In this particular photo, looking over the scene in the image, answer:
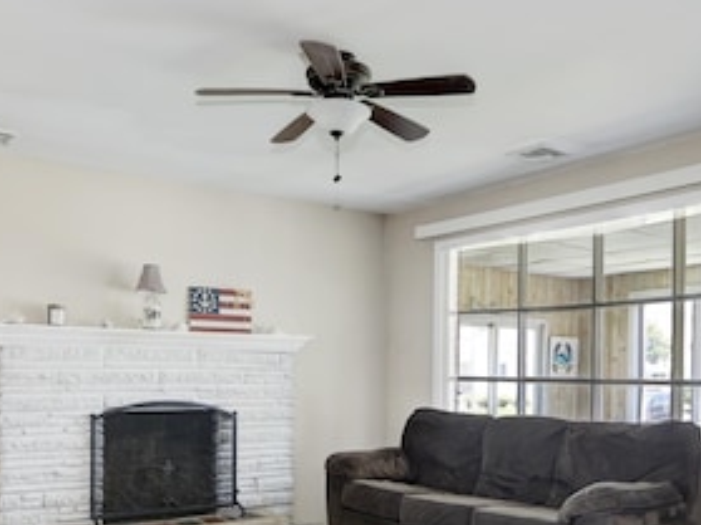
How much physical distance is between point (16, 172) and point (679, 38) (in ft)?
12.4

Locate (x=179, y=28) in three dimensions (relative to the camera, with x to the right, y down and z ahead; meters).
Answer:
(-0.67, -0.89, 3.20)

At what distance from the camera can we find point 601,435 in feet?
14.0

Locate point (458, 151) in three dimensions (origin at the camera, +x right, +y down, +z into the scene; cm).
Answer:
(64, -63, 486)

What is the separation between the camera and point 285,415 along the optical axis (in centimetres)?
575

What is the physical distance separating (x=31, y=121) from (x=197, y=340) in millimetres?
1775

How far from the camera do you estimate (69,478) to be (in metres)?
4.79

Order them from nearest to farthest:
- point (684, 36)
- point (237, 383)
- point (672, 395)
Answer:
point (684, 36) < point (672, 395) < point (237, 383)

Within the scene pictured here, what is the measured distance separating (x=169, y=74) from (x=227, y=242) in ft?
7.33

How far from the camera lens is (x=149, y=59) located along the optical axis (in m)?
3.50

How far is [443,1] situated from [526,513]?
7.81ft

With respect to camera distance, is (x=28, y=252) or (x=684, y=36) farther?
(x=28, y=252)

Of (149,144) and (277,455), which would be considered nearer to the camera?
(149,144)

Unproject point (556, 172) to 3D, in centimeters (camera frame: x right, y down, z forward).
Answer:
(132, -56, 527)

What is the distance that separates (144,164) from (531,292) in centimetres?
282

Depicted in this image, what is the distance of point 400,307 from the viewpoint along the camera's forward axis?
6.49m

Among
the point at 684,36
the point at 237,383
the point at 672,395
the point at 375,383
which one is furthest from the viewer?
the point at 375,383

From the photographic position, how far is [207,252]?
18.6ft

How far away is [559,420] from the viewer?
4.60 meters

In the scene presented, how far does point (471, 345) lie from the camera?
608cm

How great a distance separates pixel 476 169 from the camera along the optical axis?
5.28 meters

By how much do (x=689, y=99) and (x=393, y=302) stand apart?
10.1 ft
